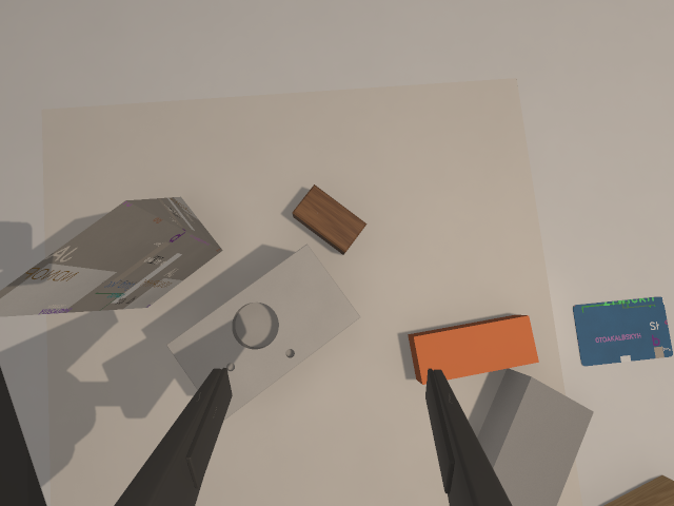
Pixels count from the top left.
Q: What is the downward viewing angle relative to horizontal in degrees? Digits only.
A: 83
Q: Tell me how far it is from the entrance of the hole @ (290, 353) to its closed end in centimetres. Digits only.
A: 0.5
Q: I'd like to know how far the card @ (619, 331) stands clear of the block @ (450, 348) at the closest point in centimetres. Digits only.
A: 5.0
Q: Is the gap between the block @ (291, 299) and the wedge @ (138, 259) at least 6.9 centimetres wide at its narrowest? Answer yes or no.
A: No.
